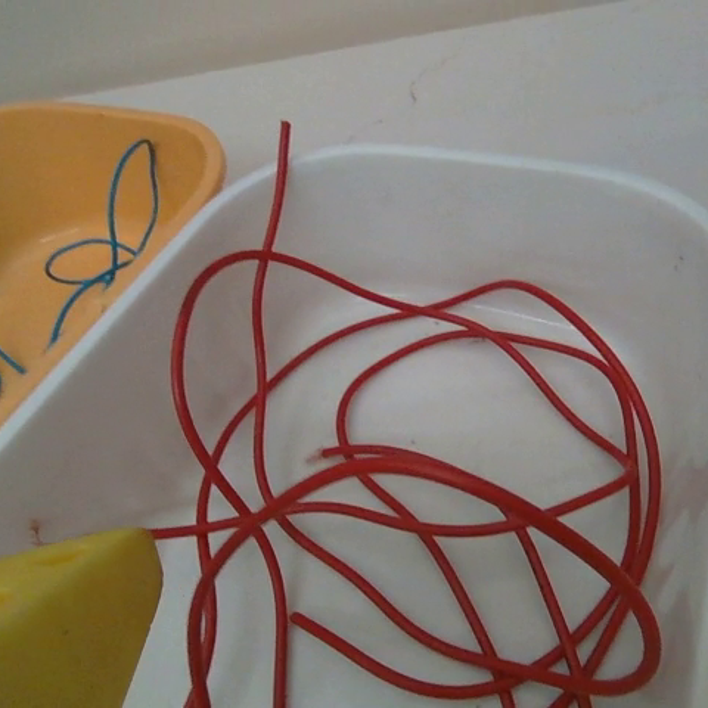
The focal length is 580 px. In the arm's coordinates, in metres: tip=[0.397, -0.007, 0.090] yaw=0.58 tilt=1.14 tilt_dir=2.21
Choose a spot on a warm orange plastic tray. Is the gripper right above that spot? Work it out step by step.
Warm orange plastic tray: at (14, 162)
Where the gripper would land: (477, 651)
Error right in the image ≈ -0.197 m
Error up in the image ≈ 0.192 m
Image right, in the arm's axes = (cos(yaw), sin(yaw)) = (cos(0.58), sin(0.58)) = (0.836, 0.548)
Image up, in the arm's axes = (-sin(yaw), cos(yaw)) = (-0.548, 0.836)
Move = error right × image right + error up × image up = -0.197 × (0.836, 0.548) + 0.192 × (-0.548, 0.836) = (-0.270, 0.053) m
New position = tip + move = (0.397, -0.007) + (-0.270, 0.053) = (0.127, 0.046) m
Length of the move = √((-0.270)² + 0.053²) = 0.275 m
Lined up (within 0.02 m)? 0.275 ≥ 0.02, so no
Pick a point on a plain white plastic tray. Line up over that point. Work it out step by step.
Plain white plastic tray: at (707, 339)
Where the gripper would land: (477, 651)
Error right in the image ≈ 0.067 m
Error up in the image ≈ 0.068 m
Image right, in the arm's axes = (cos(yaw), sin(yaw)) = (cos(0.58), sin(0.58)) = (0.836, 0.548)
Image up, in the arm's axes = (-sin(yaw), cos(yaw)) = (-0.548, 0.836)
Move = error right × image right + error up × image up = 0.067 × (0.836, 0.548) + 0.068 × (-0.548, 0.836) = (0.019, 0.094) m
New position = tip + move = (0.397, -0.007) + (0.019, 0.094) = (0.416, 0.087) m
Length of the move = √(0.019² + 0.094²) = 0.096 m
Lined up before moving (within 0.02 m)? 0.096 ≥ 0.02, so no
